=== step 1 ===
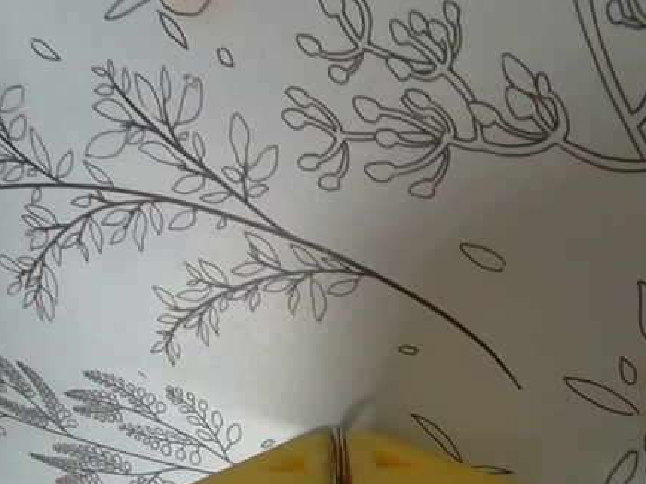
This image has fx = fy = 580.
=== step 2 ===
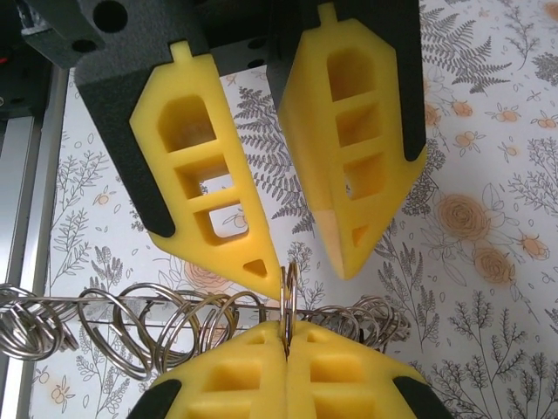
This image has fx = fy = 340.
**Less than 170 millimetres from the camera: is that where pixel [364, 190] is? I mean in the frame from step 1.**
yes

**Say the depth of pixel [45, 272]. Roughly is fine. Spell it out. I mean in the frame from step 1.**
one hundred ten millimetres

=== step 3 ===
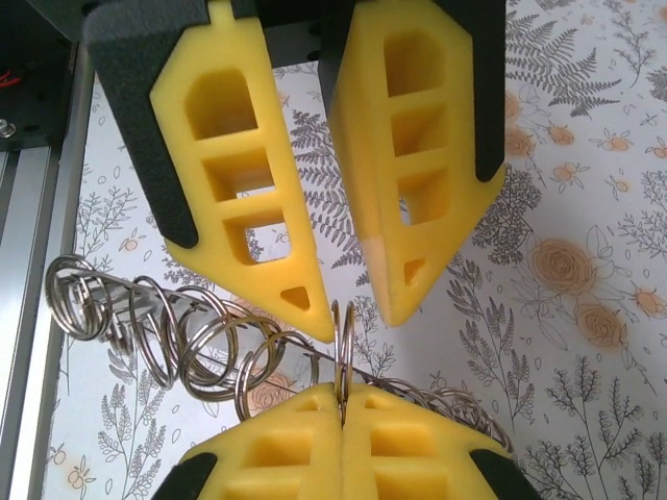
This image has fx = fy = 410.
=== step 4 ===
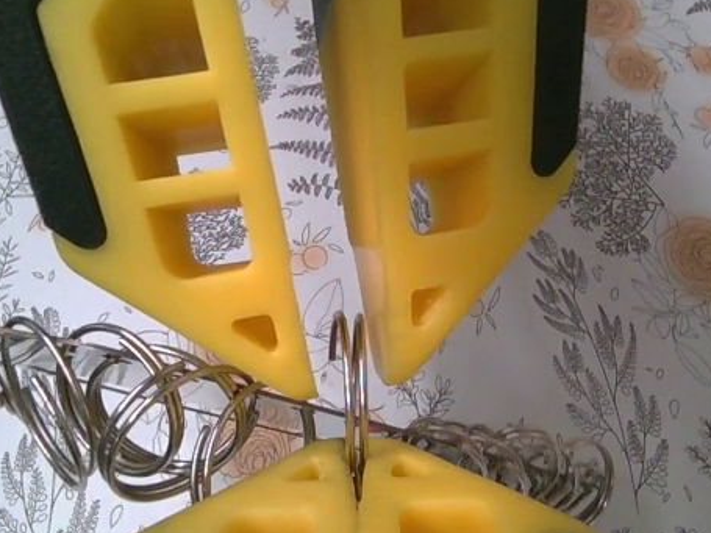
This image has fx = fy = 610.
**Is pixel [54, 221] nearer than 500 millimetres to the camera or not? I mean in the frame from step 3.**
yes

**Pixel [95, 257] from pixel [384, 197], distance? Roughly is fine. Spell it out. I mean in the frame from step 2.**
two hundred twenty-four millimetres

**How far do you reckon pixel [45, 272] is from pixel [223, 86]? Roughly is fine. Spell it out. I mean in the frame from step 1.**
fifty-two millimetres

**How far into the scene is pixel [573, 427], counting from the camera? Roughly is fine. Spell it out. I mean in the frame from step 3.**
two hundred sixteen millimetres

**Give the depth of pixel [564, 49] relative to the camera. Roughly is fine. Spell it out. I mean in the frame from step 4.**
seventy-three millimetres

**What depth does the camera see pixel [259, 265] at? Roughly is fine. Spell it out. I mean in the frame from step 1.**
ninety-six millimetres

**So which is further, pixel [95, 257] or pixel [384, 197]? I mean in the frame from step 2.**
pixel [95, 257]

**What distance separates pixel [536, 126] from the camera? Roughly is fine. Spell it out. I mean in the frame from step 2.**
three hundred twelve millimetres

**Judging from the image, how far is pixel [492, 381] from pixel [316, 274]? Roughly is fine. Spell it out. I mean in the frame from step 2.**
one hundred twenty-eight millimetres

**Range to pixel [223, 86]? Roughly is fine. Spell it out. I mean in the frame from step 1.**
eighty-eight millimetres

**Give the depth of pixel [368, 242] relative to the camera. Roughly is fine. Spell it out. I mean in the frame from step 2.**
ninety millimetres

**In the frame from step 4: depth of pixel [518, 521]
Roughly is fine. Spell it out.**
sixty-eight millimetres

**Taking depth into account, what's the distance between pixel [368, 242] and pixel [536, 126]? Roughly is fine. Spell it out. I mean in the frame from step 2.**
three hundred twenty millimetres

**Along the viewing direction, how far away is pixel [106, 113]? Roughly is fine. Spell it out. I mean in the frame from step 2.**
sixty-nine millimetres

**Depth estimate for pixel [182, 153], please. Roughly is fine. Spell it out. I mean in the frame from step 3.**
sixty-eight millimetres

